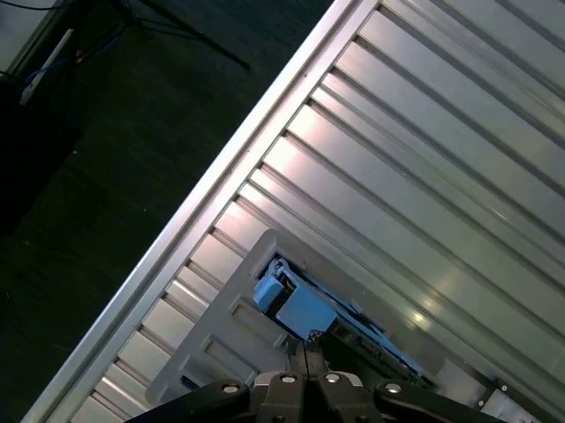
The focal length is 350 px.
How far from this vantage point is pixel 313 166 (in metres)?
0.344

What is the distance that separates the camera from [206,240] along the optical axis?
1.121 ft

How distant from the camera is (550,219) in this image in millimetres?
345

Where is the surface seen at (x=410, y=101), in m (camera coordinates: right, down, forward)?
(0.128, -0.113, 0.345)

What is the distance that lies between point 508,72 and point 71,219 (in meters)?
1.239

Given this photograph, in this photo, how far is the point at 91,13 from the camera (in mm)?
1132

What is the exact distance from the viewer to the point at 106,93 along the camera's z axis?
1.158 metres

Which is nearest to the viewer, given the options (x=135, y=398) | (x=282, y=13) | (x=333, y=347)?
(x=333, y=347)

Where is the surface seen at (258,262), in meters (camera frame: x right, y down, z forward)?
(-0.023, 0.045, 0.333)

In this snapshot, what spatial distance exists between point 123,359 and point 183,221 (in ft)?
0.487

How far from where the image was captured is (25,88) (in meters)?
0.919

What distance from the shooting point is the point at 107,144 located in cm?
115.5

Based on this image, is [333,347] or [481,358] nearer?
[333,347]

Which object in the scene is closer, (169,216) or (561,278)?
(561,278)

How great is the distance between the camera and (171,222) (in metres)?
0.342

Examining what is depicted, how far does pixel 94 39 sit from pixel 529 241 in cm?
131.2

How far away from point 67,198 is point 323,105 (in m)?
1.104

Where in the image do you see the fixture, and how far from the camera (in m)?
(222,327), 0.332 m
